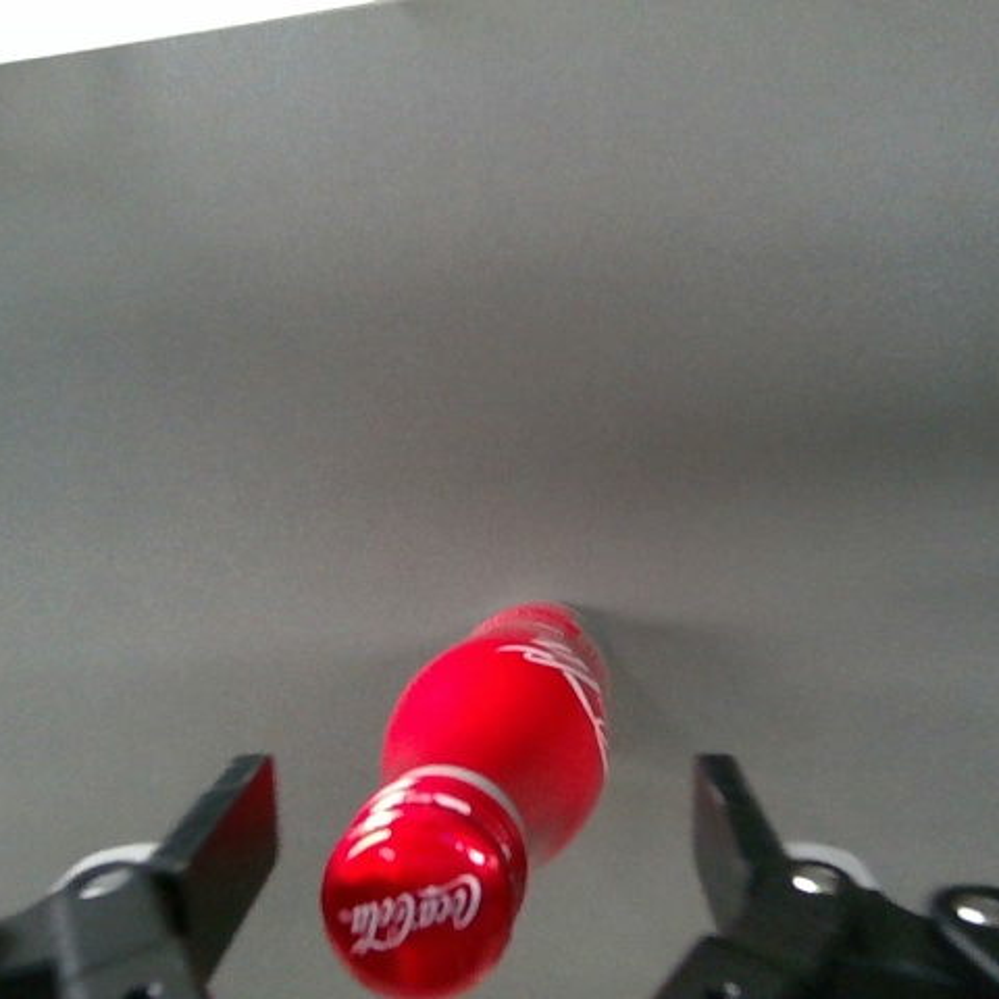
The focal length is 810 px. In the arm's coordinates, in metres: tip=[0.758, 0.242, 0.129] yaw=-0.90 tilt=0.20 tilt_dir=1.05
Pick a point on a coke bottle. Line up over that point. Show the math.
Coke bottle: at (492, 756)
Spot straight below the gripper: (475, 776)
Error right in the picture ≈ 0.006 m
Error up in the picture ≈ 0.008 m
Picture right, in the arm's axes = (cos(yaw), sin(yaw)) = (cos(-0.90), sin(-0.90)) = (0.622, -0.783)
Picture up, in the arm's axes = (-sin(yaw), cos(yaw)) = (0.783, 0.622)
Move = error right * picture right + error up * picture up = 0.006 * (0.622, -0.783) + 0.008 * (0.783, 0.622) = (0.010, 0.000) m
Goal = tip + move = (0.758, 0.242) + (0.010, 0.000) = (0.768, 0.242) m
Distance to move = sqrt(0.010^2 + 0.000^2) = 0.010 m
Lined up already (within 0.02 m)? 0.010 < 0.02, so yes
